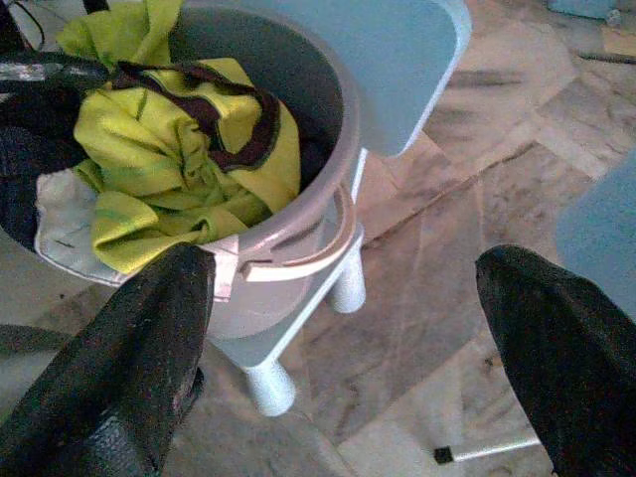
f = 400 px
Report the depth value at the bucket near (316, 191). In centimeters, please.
31.3cm.
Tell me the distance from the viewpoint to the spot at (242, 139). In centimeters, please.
37.0cm.
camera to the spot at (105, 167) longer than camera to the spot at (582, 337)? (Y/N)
Y.
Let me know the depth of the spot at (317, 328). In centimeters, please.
85.5cm.
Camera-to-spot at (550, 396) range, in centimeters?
7.4cm.
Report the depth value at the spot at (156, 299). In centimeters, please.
7.1cm.
